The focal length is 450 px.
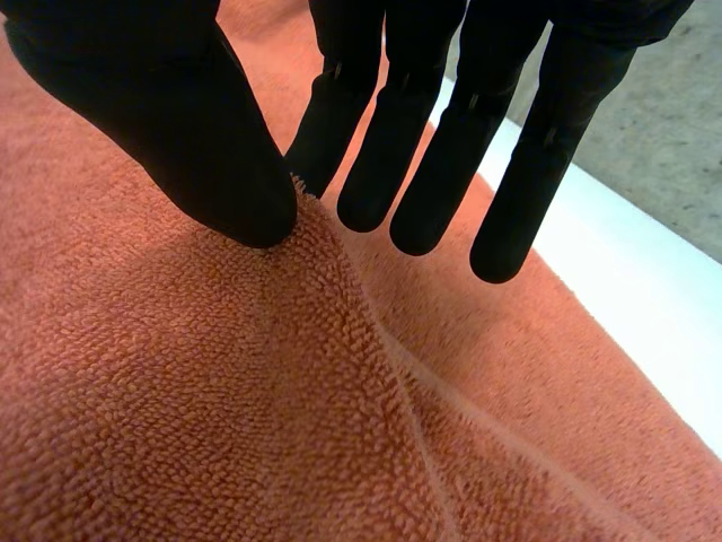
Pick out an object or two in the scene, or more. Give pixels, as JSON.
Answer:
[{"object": "orange towel", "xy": [226, 394]}]

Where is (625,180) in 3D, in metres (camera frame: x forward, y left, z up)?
(0.475, -0.290, 0.094)

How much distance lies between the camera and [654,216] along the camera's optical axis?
466 millimetres

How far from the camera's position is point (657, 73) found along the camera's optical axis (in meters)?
0.43

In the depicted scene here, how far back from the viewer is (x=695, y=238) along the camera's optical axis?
447 millimetres

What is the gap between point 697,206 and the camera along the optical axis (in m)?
0.44

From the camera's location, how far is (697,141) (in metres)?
0.42

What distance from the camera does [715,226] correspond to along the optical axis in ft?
1.42

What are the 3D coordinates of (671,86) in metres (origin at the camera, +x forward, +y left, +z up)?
(0.427, -0.305, 0.175)

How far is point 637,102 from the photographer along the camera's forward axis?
449mm

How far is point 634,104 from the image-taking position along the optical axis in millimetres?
451
